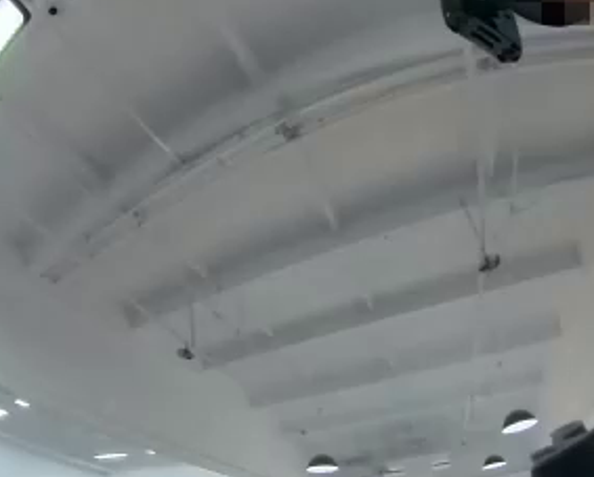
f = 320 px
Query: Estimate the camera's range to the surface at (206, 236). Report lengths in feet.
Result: 10.0
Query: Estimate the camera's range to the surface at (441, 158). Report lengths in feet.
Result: 8.7
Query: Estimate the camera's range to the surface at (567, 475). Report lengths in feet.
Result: 0.4
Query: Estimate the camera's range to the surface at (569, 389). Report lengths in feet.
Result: 14.8
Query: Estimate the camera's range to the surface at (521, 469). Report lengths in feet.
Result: 15.1
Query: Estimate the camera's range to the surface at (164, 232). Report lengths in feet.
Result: 9.7
